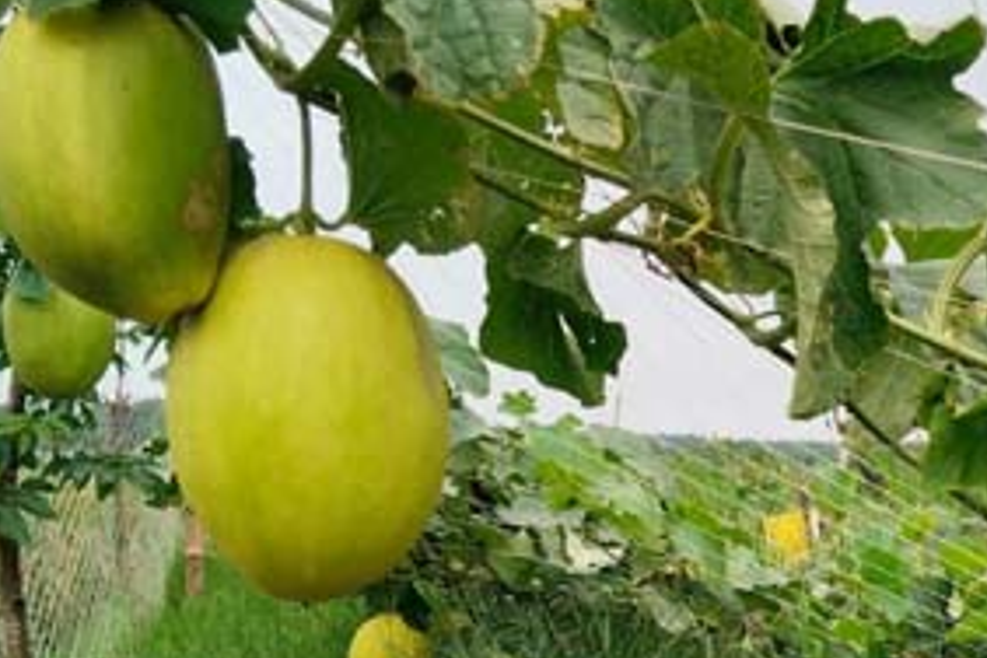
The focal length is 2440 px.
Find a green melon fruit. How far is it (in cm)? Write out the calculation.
Position in the image: (309, 418)
Edge pixels: (295, 236), (323, 596)
Size in the image = √((323 - 295)² + (596 - 236)²) = 361 px
Physical size ≈ 18.4 cm
Depth = focal length × physical size / size in the image = 2440 × 18.4 / 361 = 124.4 cm
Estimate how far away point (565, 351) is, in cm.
170.1
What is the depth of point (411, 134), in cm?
134.2
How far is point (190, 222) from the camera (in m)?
1.231
